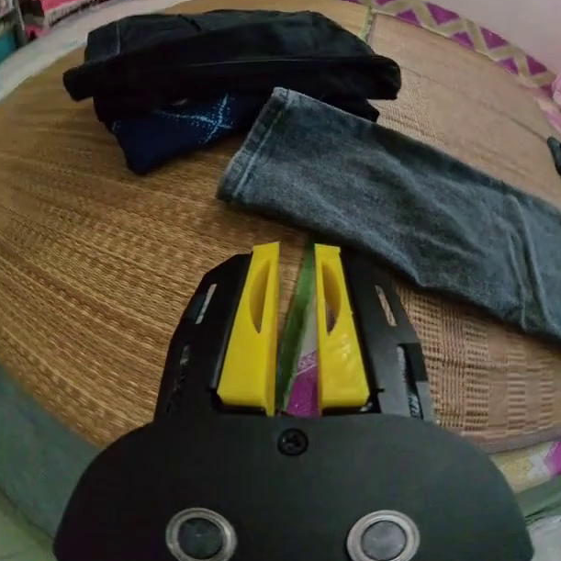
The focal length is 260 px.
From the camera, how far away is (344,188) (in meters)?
0.257

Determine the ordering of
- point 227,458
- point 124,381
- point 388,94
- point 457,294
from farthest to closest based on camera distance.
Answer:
1. point 388,94
2. point 457,294
3. point 124,381
4. point 227,458

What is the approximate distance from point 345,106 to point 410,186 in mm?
144

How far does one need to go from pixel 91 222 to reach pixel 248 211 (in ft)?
0.539

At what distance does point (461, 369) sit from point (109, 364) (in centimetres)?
30.2

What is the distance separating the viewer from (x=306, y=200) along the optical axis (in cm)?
22.9

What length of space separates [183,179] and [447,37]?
6.746 ft

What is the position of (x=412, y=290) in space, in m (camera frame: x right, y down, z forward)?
(0.128, 0.013, 0.234)

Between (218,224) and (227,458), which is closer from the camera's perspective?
(227,458)

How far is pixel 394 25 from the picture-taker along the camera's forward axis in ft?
2.711

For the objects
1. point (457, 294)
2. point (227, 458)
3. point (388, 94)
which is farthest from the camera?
point (388, 94)

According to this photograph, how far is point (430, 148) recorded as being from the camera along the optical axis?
11.26 inches

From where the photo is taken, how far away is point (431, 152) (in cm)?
28.7

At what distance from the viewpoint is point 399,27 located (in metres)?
0.825

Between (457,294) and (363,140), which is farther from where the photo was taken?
(363,140)

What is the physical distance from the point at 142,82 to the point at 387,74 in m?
0.311

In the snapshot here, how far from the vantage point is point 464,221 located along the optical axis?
0.857 ft

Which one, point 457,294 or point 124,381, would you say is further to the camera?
point 457,294

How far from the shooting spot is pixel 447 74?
1.784 feet

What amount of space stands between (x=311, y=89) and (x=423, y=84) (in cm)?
45.5

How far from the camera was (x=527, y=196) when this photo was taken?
0.296 meters

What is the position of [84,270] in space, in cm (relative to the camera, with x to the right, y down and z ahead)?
(-17.8, -0.3, 20.0)

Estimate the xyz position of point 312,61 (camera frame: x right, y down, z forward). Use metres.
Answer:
(0.033, -0.257, 0.233)
